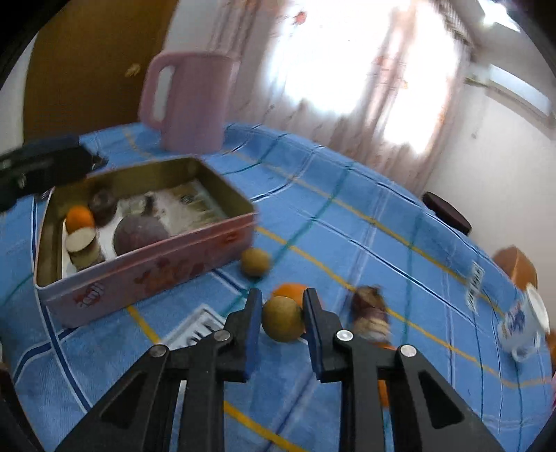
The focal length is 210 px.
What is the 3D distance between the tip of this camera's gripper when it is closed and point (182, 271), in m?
0.08

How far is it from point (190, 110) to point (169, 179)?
0.585 ft

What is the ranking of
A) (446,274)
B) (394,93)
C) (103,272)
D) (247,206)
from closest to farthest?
(103,272)
(247,206)
(446,274)
(394,93)

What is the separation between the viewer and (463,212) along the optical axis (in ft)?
5.43

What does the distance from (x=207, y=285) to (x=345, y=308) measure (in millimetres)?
123

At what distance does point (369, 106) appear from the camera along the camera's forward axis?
42.37 inches

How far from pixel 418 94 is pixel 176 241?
6.620 feet

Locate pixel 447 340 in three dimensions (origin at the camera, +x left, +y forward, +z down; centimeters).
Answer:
(-19.5, 17.0, 11.9)

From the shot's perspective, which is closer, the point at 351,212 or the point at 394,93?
the point at 351,212

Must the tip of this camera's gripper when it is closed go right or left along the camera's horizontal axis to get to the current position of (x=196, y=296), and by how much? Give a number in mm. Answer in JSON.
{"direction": "left", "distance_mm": 67}

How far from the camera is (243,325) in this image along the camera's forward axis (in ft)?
0.28

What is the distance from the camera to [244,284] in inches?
6.96

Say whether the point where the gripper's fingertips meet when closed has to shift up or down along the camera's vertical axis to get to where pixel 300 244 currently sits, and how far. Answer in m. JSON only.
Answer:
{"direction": "up", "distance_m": 0.031}

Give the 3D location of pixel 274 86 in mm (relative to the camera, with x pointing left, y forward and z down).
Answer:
(29, 856, -755)

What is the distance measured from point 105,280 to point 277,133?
0.42 m

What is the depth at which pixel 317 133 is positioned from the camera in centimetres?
114.6

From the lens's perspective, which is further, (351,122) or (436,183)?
(436,183)

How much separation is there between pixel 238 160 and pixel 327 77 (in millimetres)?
998

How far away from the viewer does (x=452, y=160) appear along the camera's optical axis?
165.1 cm

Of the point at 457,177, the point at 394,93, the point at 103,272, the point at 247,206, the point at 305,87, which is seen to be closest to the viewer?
the point at 103,272

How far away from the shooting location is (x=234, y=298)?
0.16 m

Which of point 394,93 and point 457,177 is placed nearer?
point 394,93

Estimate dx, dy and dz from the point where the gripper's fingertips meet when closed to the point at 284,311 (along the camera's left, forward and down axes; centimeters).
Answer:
(-0.1, -1.5, 0.4)

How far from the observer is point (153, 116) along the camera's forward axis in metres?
0.30

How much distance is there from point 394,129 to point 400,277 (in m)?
1.63

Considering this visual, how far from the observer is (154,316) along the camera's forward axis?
12.9 cm

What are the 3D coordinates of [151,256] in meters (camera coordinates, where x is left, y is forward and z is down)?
(0.086, 0.124, 0.012)
